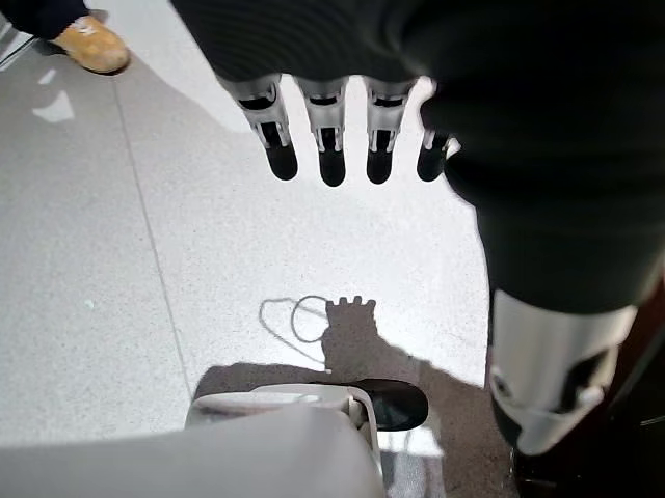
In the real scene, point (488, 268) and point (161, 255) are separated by 55.9 centimetres, point to point.
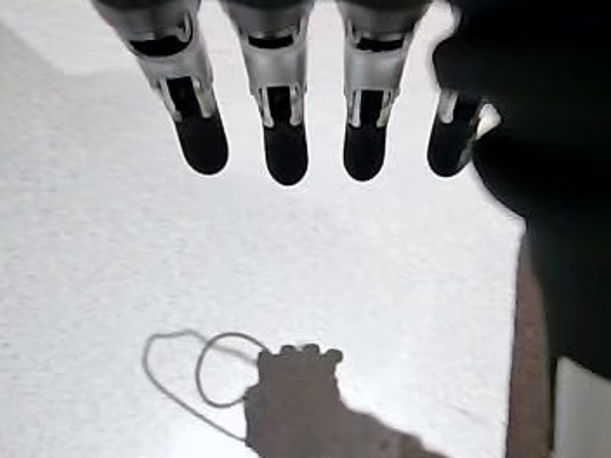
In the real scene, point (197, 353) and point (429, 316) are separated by 23.9 centimetres, point to point.
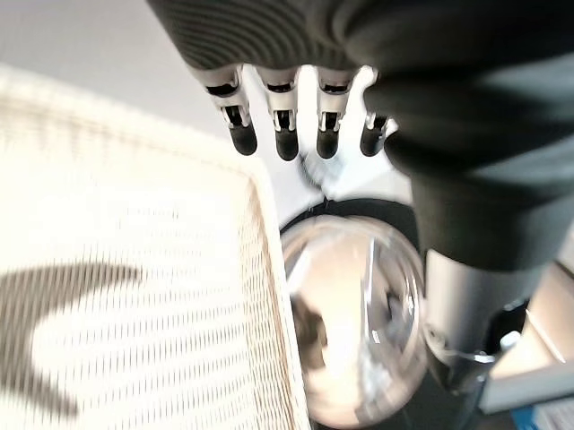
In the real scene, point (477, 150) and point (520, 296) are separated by 4.5 centimetres, point to point.
